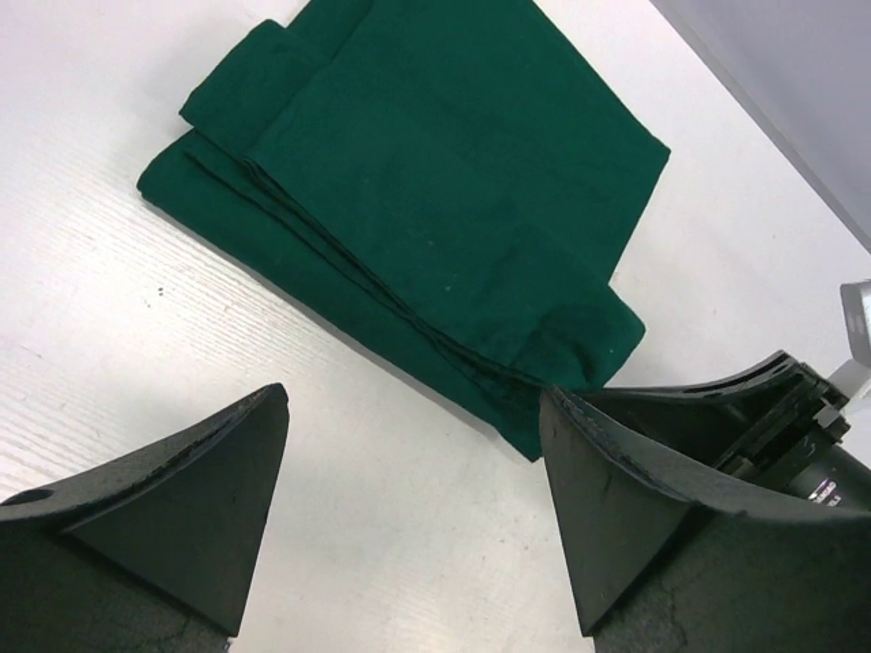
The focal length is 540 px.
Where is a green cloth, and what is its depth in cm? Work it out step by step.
Position in the image: (422, 166)
Endpoints: (246, 38), (605, 280)
Size in pixels = √((605 - 246)² + (280 - 38)²) = 433 px
True size ≈ 32.7 cm
Depth = focal length × true size / size in pixels = 540 × 32.7 / 433 = 40.8 cm
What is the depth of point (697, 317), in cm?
51.9
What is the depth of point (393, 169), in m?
0.362
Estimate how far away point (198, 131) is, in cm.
30.7
